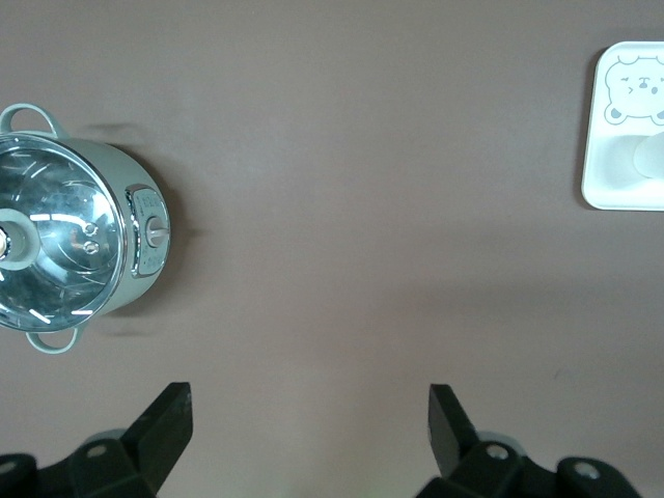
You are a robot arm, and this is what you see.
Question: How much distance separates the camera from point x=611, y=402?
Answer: 617 mm

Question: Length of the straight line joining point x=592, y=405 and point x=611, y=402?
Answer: 28 mm

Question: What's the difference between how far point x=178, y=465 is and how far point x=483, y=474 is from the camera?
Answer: 573 mm

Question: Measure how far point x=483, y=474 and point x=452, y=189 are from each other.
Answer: 521 mm

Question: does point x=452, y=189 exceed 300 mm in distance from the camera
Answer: Yes

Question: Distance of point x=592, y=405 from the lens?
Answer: 619 mm

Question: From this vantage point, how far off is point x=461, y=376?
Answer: 622 mm

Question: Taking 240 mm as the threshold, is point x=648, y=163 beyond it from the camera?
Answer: Yes

